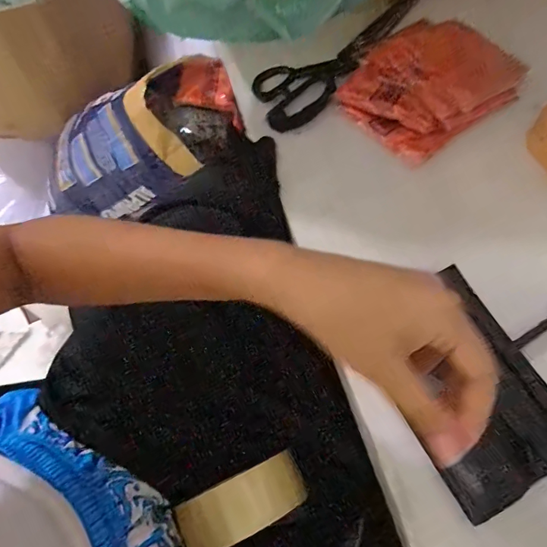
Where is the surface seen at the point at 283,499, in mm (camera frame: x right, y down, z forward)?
(9, 205, 368)

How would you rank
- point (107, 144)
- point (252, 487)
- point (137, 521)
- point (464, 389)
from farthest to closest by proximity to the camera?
point (107, 144), point (252, 487), point (137, 521), point (464, 389)

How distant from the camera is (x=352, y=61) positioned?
479mm

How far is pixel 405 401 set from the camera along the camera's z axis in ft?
0.67

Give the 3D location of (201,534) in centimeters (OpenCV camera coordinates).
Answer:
(-6.4, 23.2, 35.9)

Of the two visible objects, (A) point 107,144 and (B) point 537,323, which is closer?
(B) point 537,323

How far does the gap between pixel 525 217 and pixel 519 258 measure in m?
0.05

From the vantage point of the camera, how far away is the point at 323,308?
20.6 centimetres

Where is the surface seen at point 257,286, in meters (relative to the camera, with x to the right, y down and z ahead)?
(-0.009, 0.007, 0.215)

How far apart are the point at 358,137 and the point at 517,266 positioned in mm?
214

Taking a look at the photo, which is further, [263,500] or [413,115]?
[413,115]

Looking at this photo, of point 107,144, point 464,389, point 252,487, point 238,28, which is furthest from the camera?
point 107,144

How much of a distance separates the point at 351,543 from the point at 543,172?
43.1cm

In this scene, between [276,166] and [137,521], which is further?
[276,166]

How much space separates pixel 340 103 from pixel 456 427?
0.39 meters

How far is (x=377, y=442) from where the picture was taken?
0.38 metres

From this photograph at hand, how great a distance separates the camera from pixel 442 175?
44.4 centimetres

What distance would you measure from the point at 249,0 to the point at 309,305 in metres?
0.33

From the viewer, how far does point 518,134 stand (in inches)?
17.68

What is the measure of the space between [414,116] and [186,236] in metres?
0.34

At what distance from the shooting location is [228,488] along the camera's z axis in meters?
0.37

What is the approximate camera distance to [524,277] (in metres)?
0.40

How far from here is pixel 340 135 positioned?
0.47 metres
